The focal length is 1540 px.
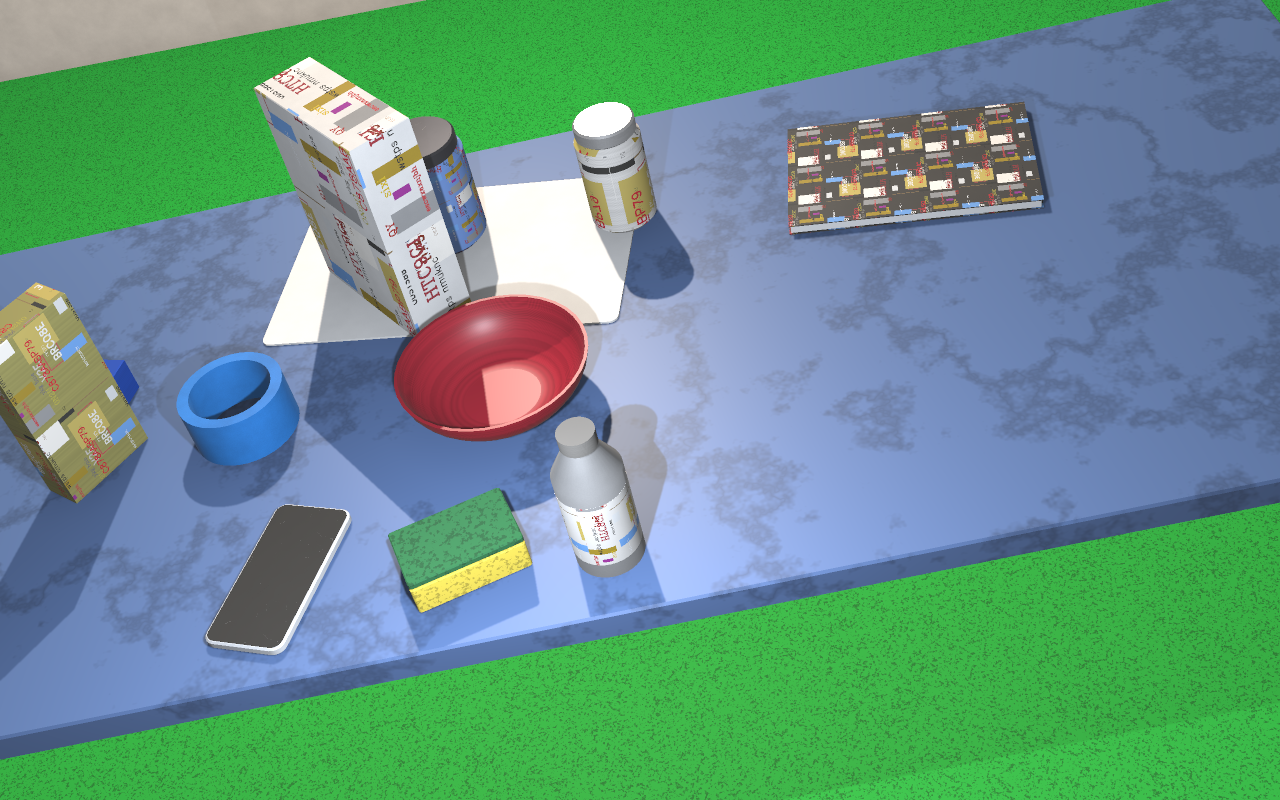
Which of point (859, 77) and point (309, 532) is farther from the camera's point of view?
point (859, 77)

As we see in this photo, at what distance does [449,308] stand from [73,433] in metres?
0.351

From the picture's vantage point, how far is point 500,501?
4.046 feet

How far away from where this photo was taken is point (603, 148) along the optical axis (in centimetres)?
143.9

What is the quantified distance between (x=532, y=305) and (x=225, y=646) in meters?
0.404

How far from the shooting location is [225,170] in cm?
345.8

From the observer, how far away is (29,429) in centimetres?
131.2

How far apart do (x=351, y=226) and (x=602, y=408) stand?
29.3 centimetres

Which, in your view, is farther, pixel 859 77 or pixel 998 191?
pixel 859 77

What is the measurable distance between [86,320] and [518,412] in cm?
51.9

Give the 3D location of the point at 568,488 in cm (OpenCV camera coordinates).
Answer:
(-5.3, 6.5, 114.1)

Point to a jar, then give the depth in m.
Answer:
(614,167), 1.451 m

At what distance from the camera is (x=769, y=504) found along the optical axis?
1.226 m

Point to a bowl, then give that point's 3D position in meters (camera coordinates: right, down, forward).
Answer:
(492,367), at (-0.134, -0.029, 1.400)

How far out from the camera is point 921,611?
224.5cm

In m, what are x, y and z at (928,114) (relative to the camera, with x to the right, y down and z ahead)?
(0.289, -0.286, 1.546)

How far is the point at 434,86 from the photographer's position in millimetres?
3553

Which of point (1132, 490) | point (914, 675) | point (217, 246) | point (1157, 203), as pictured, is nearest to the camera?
point (1132, 490)

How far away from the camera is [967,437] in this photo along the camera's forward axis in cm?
123.9
